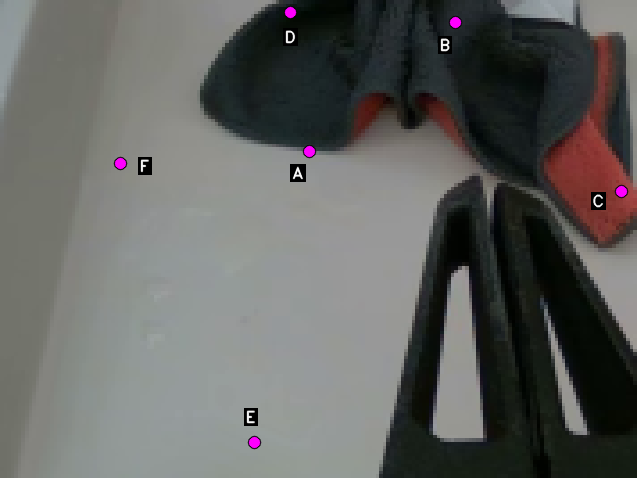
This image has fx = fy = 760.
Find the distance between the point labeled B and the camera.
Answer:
30.8 cm.
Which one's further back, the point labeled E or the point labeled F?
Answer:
The point labeled F.
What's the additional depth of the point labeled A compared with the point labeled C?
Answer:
5.2 cm.
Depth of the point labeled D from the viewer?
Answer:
33.4 cm.
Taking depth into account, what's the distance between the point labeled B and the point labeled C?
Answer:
9.9 cm.
